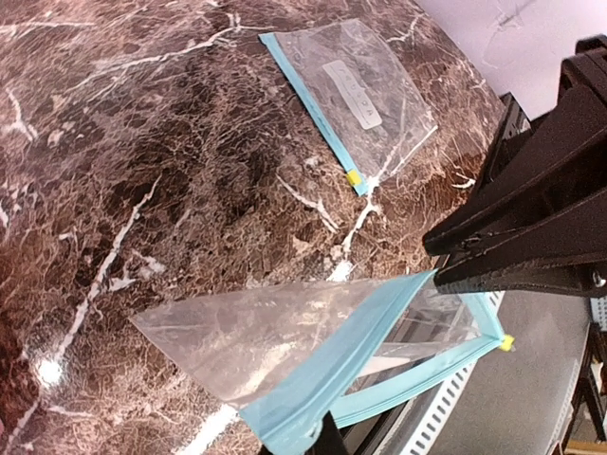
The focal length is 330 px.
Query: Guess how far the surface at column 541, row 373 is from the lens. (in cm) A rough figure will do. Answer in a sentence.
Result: I'd say 38 cm.
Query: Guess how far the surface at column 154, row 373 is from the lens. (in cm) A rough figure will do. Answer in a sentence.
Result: I'd say 20 cm.
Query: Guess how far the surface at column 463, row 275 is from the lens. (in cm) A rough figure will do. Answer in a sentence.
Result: I'd say 9 cm.
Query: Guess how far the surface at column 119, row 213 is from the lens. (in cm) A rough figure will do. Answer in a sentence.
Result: I'd say 22 cm.
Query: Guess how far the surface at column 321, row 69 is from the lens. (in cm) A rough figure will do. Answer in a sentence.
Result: I'd say 32 cm.
